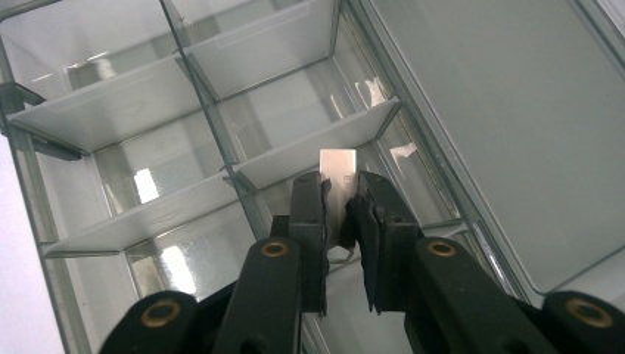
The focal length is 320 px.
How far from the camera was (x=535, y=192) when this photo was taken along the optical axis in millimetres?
146

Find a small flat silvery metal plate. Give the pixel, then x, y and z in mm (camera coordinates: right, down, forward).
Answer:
(338, 173), at (8, -1, 103)

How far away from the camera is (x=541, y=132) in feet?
0.500

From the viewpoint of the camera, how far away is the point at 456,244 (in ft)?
0.224

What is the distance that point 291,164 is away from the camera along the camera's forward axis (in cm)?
12.8

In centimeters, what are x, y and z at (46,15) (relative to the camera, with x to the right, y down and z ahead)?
(-13.7, -8.3, 16.5)

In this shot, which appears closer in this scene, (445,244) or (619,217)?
(445,244)

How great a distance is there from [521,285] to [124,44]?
22.0 cm

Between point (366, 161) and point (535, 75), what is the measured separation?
0.097m

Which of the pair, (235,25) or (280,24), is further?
(235,25)

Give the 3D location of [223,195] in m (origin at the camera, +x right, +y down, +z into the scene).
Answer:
(-0.035, 0.007, 0.127)

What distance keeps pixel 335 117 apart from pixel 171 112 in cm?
7.6

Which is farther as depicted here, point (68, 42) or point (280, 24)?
point (68, 42)

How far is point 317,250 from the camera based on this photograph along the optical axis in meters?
0.072

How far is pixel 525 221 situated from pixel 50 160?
0.723ft

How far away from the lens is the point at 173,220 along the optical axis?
130 mm

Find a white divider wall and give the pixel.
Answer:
[317, 151]

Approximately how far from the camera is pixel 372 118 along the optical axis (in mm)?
118

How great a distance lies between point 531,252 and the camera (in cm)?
14.1
